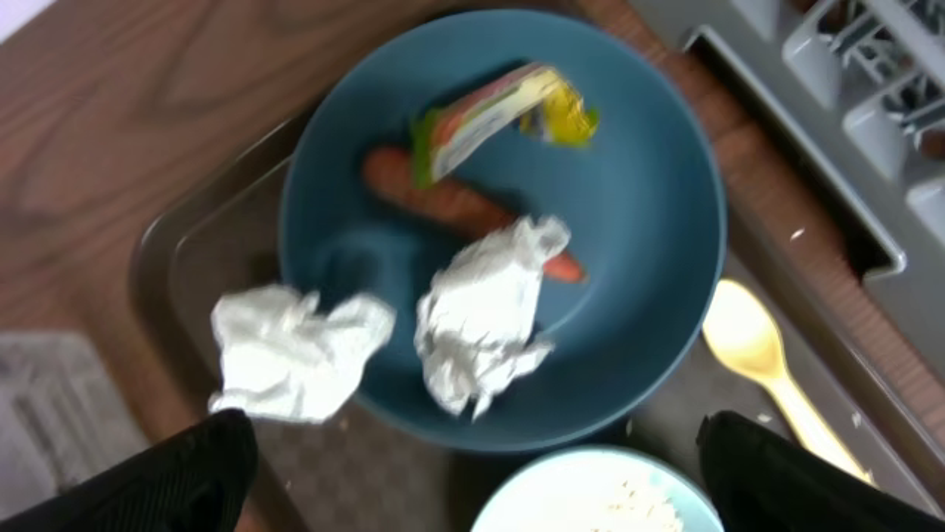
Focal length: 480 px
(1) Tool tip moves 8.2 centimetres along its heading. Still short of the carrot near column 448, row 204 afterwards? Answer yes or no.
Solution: yes
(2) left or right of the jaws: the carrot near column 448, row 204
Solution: left
